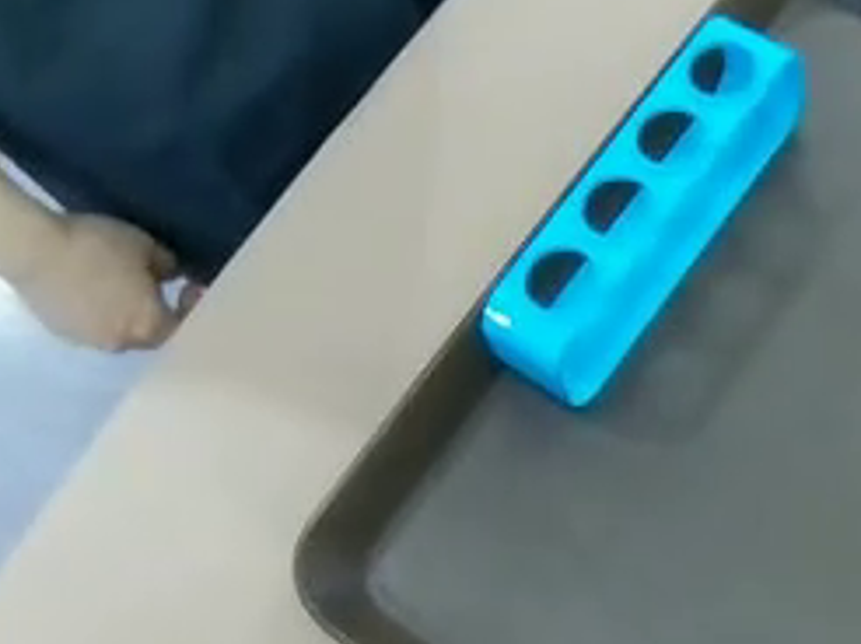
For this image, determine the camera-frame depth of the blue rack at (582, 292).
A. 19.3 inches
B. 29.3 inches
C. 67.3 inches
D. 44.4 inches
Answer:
A. 19.3 inches
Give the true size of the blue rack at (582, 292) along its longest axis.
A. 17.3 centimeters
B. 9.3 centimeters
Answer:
A. 17.3 centimeters
